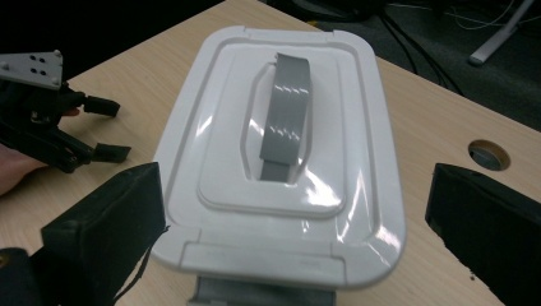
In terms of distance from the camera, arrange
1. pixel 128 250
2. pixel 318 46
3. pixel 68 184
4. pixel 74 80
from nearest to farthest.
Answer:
pixel 128 250 → pixel 318 46 → pixel 68 184 → pixel 74 80

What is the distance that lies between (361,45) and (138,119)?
30.7cm

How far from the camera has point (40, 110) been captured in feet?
0.926

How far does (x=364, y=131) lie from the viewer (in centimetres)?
20.7

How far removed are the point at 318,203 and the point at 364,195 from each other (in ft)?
0.100

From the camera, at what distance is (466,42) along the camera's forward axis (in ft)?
5.047

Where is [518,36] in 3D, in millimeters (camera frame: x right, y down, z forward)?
(1411, -662, 1567)

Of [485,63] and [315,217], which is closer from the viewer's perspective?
[315,217]

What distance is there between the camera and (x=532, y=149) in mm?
358

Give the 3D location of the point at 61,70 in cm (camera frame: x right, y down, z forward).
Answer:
(-21.4, -8.4, 28.2)

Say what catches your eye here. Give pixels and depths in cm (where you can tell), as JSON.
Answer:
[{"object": "lid", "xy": [287, 158], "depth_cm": 17.9}, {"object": "grey latch", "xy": [262, 293]}]

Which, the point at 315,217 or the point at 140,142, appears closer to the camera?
the point at 315,217

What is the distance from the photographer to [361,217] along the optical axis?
170 millimetres

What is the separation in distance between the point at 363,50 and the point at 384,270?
0.197 m

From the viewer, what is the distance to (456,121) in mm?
387

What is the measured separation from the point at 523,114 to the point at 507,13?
82.6 cm

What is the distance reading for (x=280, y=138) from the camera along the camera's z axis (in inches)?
7.13

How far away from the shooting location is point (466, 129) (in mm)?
378
